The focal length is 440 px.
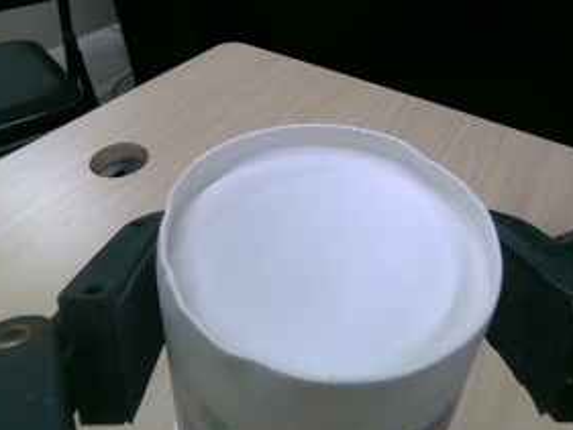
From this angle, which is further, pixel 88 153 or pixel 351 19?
pixel 351 19

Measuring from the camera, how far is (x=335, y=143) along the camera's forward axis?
8.4 cm

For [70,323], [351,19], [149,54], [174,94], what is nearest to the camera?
[70,323]

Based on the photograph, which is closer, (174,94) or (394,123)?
(394,123)

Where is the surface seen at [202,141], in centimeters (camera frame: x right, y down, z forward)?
(-7.6, -6.6, 39.8)

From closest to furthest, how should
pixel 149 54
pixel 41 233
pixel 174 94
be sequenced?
pixel 41 233
pixel 174 94
pixel 149 54

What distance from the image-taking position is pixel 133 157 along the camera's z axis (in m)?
0.383

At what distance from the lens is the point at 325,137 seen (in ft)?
0.274

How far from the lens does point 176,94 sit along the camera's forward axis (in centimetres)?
45.6

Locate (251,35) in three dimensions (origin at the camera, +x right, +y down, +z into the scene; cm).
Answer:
(-9.0, -46.2, 113.2)

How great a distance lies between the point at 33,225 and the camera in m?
0.320

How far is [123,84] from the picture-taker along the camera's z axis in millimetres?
1686

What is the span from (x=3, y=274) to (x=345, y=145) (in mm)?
288

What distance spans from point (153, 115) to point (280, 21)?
2.361 ft

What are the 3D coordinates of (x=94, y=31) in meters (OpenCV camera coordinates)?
(-0.715, -0.685, 1.624)

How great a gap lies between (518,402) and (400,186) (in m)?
0.203

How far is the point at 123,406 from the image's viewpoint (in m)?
0.072

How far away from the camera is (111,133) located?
1.327 ft

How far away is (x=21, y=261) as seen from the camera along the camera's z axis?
0.295 m

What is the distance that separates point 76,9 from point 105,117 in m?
1.394

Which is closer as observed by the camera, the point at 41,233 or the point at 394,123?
the point at 41,233

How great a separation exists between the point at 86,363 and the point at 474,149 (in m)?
0.391
